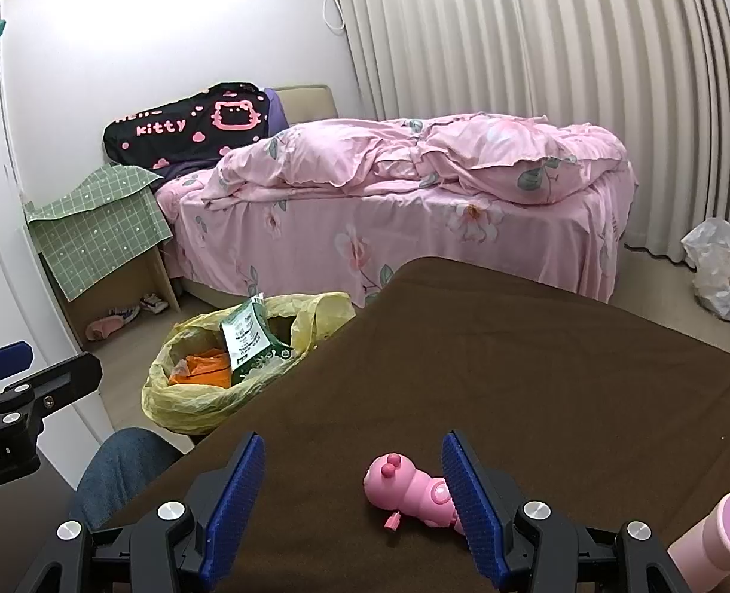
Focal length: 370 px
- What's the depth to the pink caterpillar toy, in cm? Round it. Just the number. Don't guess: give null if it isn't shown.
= 20
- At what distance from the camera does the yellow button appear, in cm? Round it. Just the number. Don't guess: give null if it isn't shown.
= null
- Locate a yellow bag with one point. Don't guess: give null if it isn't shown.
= <197, 402>
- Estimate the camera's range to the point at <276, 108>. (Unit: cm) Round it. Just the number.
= 217
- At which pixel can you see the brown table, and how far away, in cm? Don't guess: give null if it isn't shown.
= <562, 375>, 32 cm
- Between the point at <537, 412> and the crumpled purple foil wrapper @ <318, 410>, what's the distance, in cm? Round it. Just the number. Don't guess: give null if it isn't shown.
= null
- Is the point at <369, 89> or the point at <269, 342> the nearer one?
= point at <269, 342>
